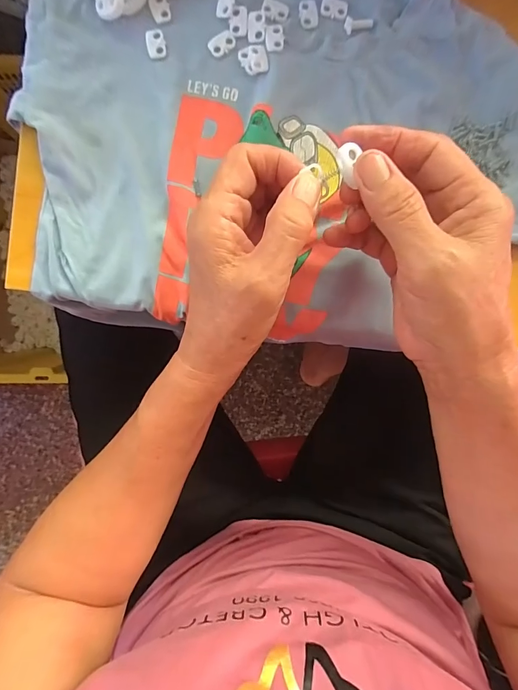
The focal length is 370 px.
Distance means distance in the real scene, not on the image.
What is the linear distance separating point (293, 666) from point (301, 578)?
9.1cm

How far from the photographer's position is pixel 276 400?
809 millimetres

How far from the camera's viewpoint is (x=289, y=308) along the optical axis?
0.264 m

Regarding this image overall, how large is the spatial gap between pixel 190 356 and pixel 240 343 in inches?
1.35

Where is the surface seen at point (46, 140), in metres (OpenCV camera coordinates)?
(-0.142, -0.137, 0.244)

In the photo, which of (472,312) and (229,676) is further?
(229,676)

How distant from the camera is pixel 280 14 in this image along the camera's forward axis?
0.827 ft

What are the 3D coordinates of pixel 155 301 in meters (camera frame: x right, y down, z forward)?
(-0.073, -0.031, 0.258)

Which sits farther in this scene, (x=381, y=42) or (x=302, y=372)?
(x=302, y=372)

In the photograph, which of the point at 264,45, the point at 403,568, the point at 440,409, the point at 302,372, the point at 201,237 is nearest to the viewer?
the point at 201,237

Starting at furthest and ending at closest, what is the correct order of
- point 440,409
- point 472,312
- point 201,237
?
1. point 440,409
2. point 201,237
3. point 472,312

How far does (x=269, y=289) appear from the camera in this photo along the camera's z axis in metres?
0.183

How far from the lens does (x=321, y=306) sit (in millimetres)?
264

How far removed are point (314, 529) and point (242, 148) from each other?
1.091 feet

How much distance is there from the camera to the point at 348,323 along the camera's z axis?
263 mm

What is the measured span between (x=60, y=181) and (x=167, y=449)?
0.196m

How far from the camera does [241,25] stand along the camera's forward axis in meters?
0.251

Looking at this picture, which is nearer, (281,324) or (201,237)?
(201,237)

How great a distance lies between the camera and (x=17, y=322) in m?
0.765

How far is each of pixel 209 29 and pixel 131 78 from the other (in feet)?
0.210

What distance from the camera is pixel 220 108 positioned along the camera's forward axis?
0.256m

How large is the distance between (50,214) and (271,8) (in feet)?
0.687

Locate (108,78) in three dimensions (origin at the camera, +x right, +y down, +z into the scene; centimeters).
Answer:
(-10.4, -18.5, 25.2)
